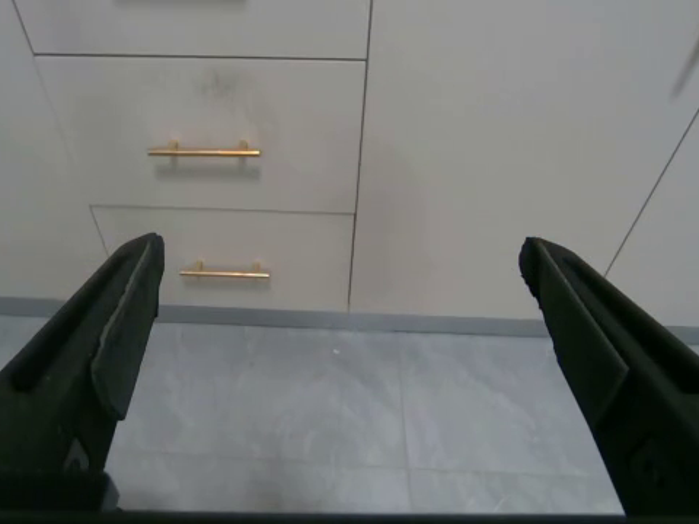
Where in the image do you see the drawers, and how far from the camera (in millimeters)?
(204, 150), 632 millimeters

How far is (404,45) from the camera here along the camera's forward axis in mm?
564

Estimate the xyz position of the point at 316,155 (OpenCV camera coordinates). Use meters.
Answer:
(-0.047, -0.149, 0.660)

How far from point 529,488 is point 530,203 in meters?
0.433

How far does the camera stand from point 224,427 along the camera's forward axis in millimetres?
776

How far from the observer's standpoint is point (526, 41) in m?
0.568

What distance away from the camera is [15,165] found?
652mm

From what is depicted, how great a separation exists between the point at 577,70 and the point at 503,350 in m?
0.529

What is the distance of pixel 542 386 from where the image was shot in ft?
2.902

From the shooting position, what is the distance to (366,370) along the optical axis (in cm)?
87.4

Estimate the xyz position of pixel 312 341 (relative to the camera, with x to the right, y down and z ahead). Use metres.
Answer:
(-0.073, 0.153, 0.910)

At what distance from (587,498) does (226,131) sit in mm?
746

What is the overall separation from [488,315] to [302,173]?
0.463m

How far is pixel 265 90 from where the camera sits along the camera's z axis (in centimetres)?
59.1

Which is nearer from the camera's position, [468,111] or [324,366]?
[468,111]

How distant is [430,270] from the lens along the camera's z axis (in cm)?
82.6

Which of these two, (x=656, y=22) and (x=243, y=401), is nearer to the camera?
(x=656, y=22)
